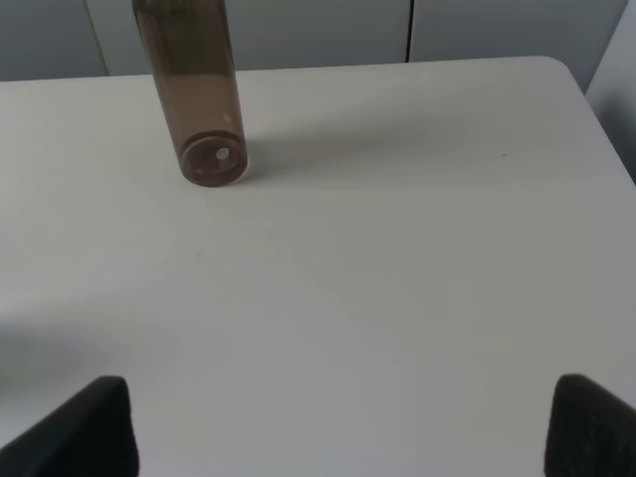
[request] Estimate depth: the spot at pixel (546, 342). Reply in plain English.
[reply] I'd say 42.9 centimeters.
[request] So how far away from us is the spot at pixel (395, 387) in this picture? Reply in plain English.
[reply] It's 40.5 centimeters away.
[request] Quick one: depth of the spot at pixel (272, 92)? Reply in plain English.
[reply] I'd say 70.2 centimeters.
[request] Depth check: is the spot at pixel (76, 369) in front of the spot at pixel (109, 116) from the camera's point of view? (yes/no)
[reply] yes
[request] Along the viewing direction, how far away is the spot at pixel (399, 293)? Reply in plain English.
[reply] Depth: 46.6 centimeters.
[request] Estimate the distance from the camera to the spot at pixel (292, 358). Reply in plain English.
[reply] That's 42.4 centimeters.
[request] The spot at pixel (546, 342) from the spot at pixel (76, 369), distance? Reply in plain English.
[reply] 32.8 centimeters or so.
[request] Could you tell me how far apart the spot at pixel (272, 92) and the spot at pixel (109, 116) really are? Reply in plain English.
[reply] About 18.3 centimeters, straight-line.
